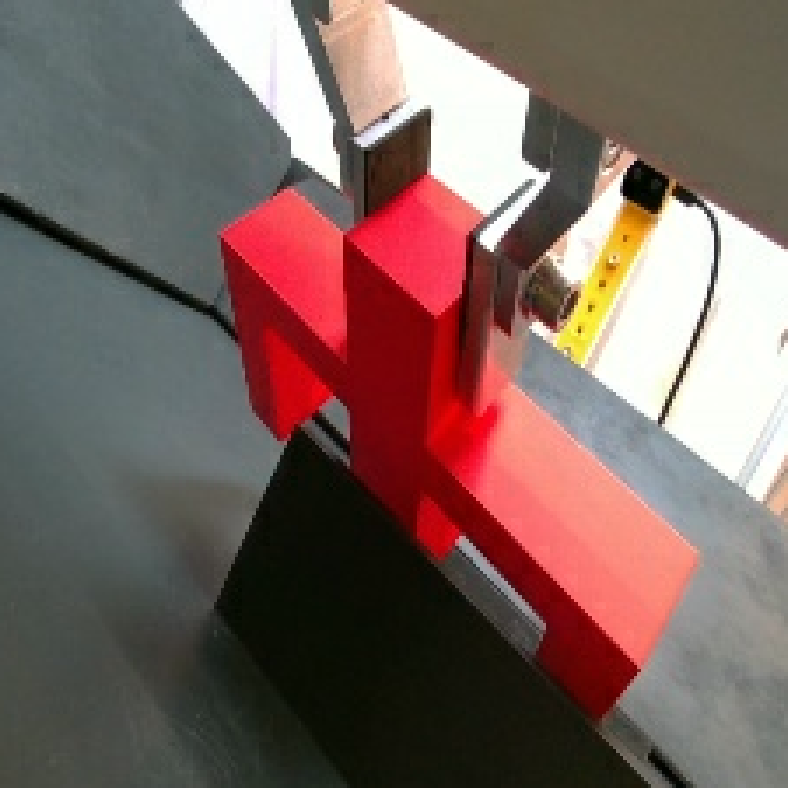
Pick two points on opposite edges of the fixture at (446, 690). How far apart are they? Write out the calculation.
True size: about 4.8 cm
Edge pixels: (351, 782), (500, 639)
Size in pixels = sqrt((500 - 351)^2 + (782 - 639)^2) = 207 px
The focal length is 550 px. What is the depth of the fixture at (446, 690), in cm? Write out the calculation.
Distance from the camera = focal length * true size / size in pixels = 550 * 4.8 / 207 = 12.8 cm
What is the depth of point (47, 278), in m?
0.29
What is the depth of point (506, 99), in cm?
57.4
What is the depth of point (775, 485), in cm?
46.8
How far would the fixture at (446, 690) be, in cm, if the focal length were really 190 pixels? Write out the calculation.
Distance from the camera = focal length * true size / size in pixels = 190 * 4.8 / 207 = 4.4 cm
